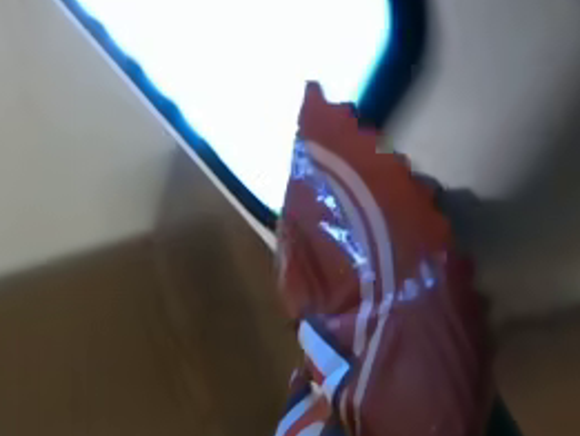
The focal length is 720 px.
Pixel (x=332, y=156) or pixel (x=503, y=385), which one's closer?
Pixel (x=332, y=156)
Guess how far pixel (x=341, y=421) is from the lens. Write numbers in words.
Seventy-nine millimetres
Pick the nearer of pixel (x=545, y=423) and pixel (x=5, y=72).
Pixel (x=545, y=423)
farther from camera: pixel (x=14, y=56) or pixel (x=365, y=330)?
Pixel (x=14, y=56)
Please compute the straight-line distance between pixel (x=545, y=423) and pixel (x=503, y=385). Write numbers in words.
Sixteen millimetres
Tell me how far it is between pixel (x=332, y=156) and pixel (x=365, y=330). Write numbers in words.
Twenty-one millimetres
